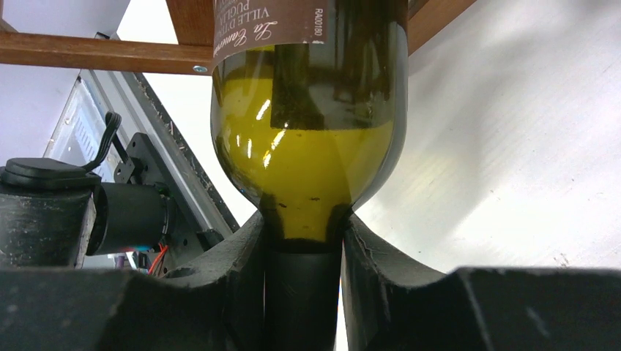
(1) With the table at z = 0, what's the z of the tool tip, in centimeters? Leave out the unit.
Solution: 6.3
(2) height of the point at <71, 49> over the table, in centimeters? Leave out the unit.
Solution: 13.6
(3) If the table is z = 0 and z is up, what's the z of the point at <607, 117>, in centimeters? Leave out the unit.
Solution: 0.0
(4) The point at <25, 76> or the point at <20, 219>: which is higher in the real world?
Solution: point at <20, 219>
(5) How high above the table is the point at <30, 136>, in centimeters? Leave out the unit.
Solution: 2.6
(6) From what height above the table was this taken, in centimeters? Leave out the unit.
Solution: 18.8
